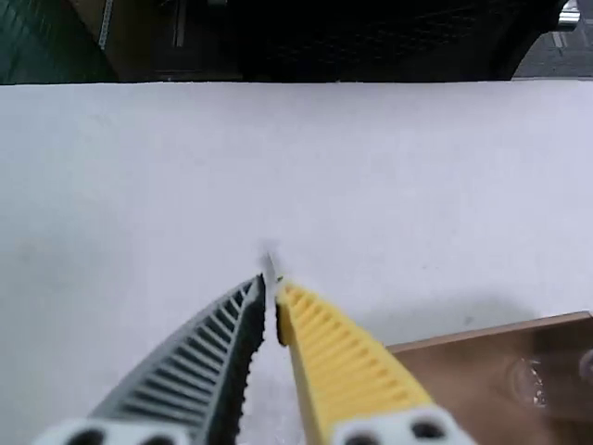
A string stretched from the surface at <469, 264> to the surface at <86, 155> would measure 33cm.
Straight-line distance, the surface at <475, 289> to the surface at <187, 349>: 28cm.
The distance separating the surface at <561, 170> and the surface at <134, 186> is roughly 36cm.
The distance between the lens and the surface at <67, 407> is 29cm.
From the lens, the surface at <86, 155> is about 36cm away.
